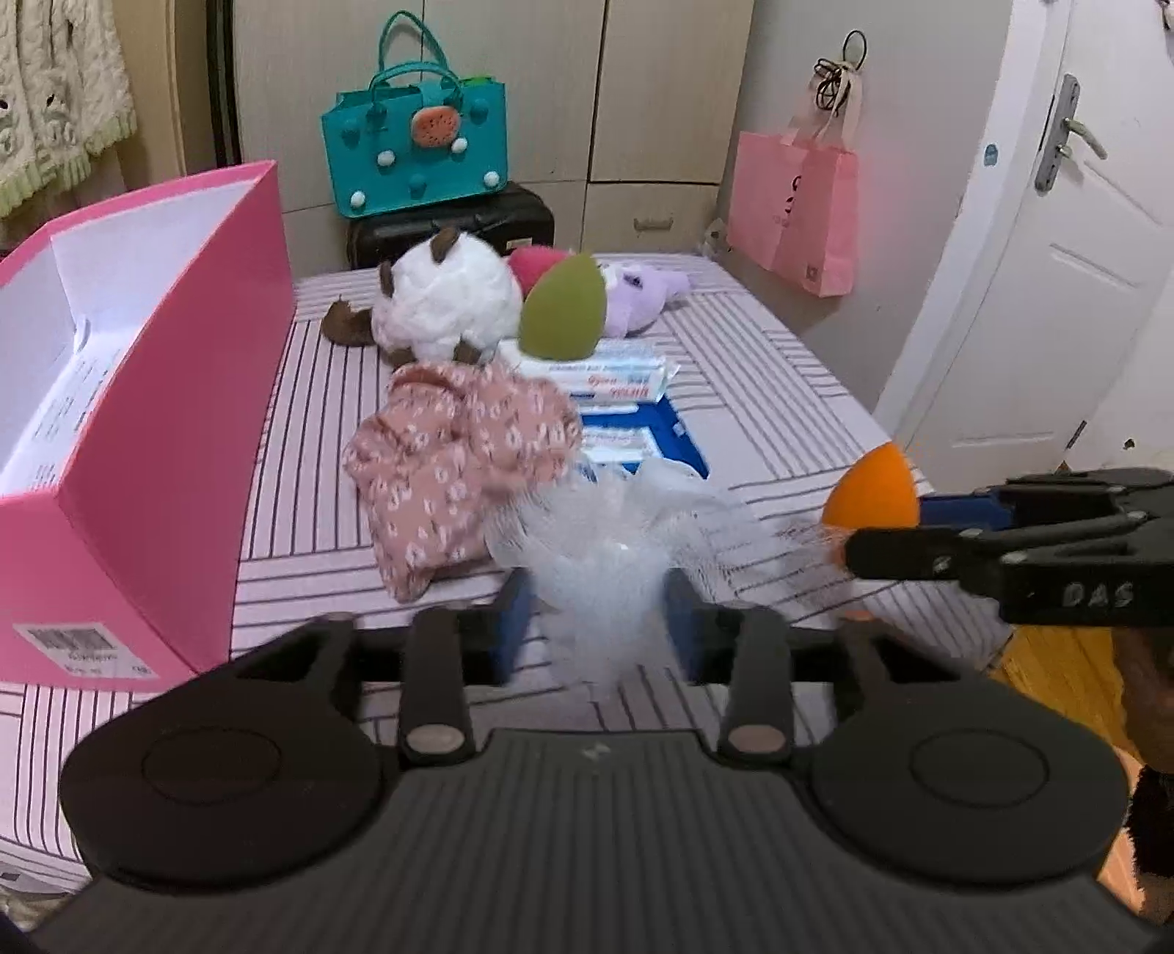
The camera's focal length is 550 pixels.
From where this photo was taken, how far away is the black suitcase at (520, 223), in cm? That's 86.8cm.
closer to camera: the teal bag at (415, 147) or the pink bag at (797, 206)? It's the teal bag.
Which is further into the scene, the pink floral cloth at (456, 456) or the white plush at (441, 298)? The farther one is the white plush.
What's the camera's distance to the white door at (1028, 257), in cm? Estimated at 68.3cm.
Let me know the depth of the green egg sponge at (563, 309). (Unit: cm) Around 25.6cm.
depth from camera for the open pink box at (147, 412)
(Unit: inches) The depth is 5.0in.
